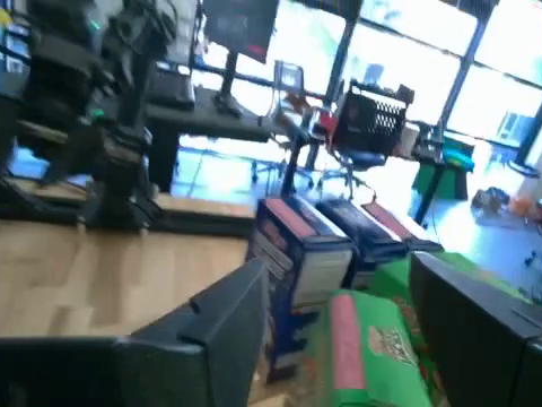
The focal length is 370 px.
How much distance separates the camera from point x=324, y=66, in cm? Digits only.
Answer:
381
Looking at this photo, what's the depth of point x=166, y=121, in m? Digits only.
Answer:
1.06
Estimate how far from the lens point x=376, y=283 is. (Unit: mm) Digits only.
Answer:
231
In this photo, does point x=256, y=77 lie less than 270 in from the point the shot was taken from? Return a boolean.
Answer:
true
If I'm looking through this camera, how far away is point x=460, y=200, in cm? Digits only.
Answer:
459
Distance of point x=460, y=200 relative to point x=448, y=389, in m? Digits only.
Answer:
5.14
